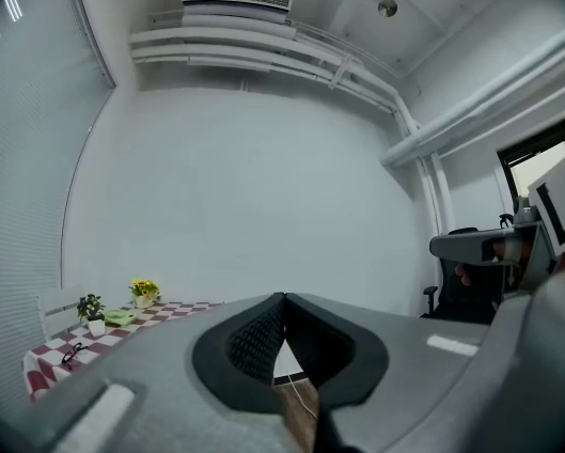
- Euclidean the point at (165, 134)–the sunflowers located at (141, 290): 1.15m.
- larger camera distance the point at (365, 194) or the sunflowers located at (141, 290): The point at (365, 194).
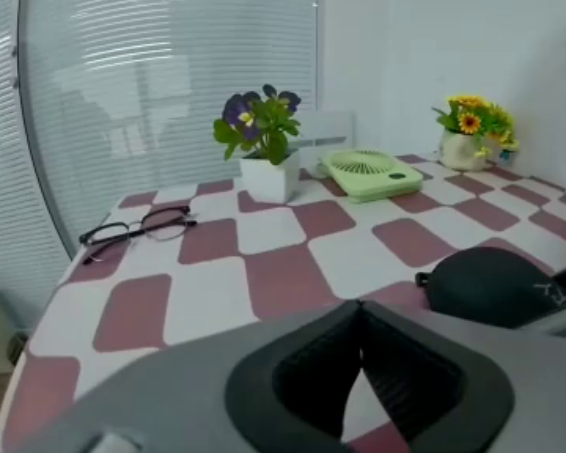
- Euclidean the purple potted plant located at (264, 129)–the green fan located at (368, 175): 0.16m.
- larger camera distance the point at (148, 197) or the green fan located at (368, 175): The point at (148, 197).
